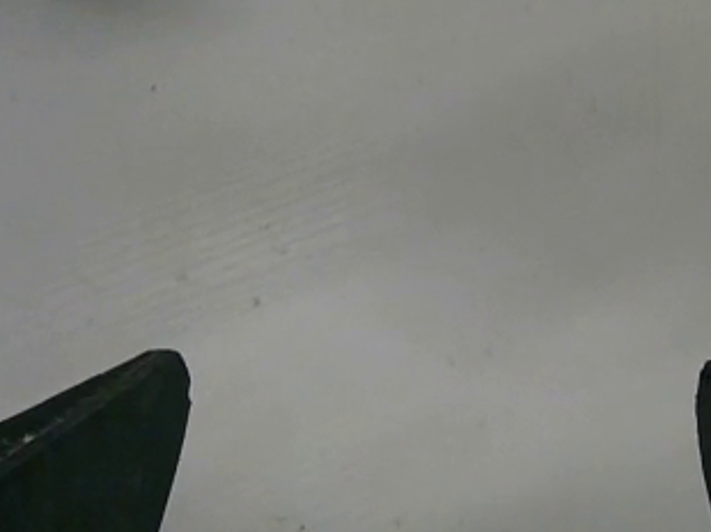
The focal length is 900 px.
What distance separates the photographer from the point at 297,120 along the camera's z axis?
311 mm

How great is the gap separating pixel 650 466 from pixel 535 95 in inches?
6.44

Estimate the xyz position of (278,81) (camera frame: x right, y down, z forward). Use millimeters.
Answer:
(-25, -62, 310)

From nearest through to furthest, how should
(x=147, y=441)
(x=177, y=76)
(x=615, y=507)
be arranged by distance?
1. (x=147, y=441)
2. (x=177, y=76)
3. (x=615, y=507)

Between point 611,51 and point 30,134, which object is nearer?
point 30,134

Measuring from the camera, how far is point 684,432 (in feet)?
1.245

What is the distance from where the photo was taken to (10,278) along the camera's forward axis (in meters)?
0.259

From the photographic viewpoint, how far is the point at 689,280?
397mm

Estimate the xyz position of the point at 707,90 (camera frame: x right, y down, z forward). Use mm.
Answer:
(174, -87, 426)

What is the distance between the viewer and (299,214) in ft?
1.002

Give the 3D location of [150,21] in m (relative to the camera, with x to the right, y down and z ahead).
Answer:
(-0.063, -0.077, 0.291)

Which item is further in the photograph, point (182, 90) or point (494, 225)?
point (494, 225)

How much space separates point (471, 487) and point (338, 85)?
0.151 meters

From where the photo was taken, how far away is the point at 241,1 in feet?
1.010

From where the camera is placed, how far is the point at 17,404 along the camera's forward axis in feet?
0.835

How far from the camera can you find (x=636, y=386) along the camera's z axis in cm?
36.9

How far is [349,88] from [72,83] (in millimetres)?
95

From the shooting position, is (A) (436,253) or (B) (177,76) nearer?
(B) (177,76)

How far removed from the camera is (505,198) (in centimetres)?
35.1

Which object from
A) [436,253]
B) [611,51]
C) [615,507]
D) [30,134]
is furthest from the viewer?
[611,51]

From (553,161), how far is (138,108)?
16.9 cm

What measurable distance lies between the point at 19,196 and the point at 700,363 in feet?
0.945
